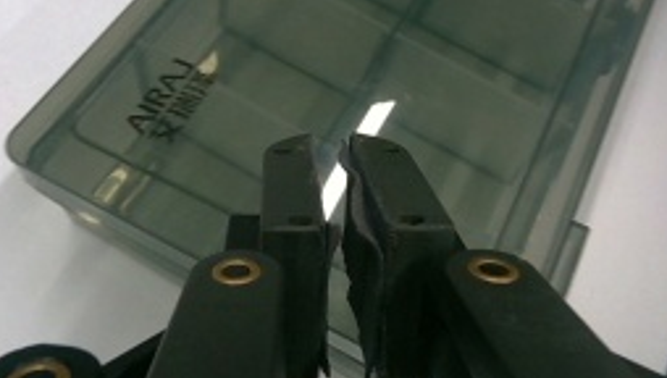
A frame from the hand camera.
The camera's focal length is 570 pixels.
Pixel (177, 261) lies at roughly one hundred forty-six millimetres from the camera.
Comparing pixel (421, 311) with pixel (253, 45), the object at greater depth is pixel (253, 45).
The depth of pixel (450, 290) is seventy-six millimetres.
The depth at pixel (40, 177) is one hundred forty-three millimetres.
Given pixel (305, 250) and pixel (19, 224), the farther one from the lens is pixel (19, 224).
